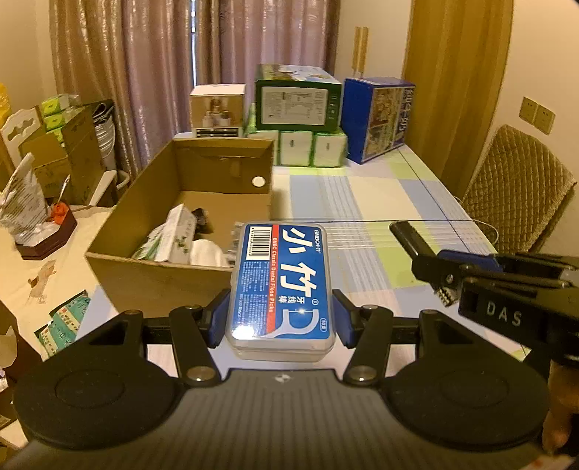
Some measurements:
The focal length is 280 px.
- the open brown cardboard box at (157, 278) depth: 27.0 cm.
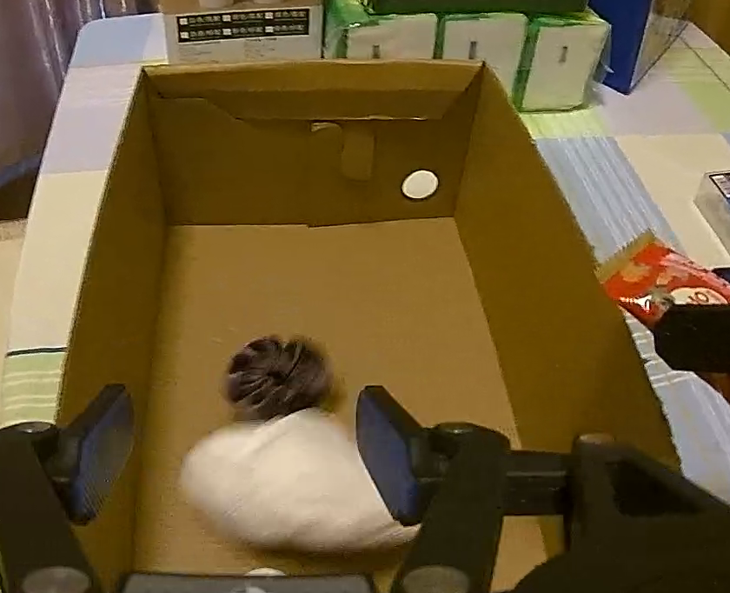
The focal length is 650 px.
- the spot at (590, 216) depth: 49.3 cm.
